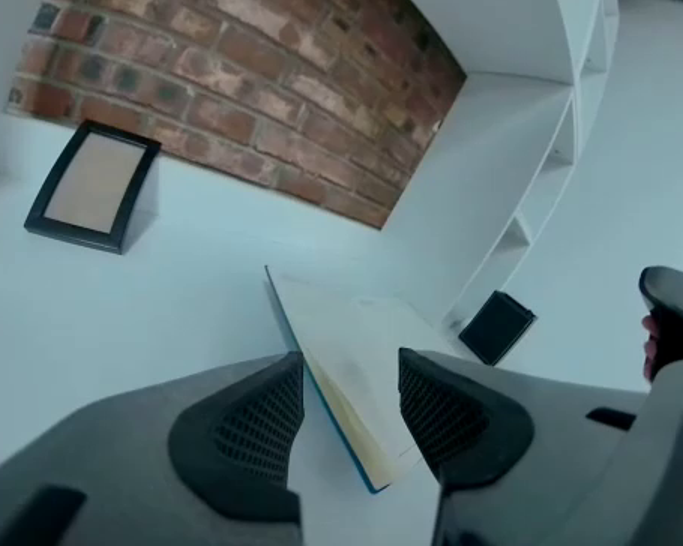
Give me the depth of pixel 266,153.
Roughly 35.6 centimeters.
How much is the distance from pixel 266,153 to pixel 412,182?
About 29.7 centimeters, straight-line.
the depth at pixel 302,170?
It's roughly 40.6 centimeters from the lens.
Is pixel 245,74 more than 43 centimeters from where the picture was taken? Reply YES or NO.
NO
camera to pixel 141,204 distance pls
Approximately 24.2 centimeters.
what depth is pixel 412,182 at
Around 44.0 centimeters.
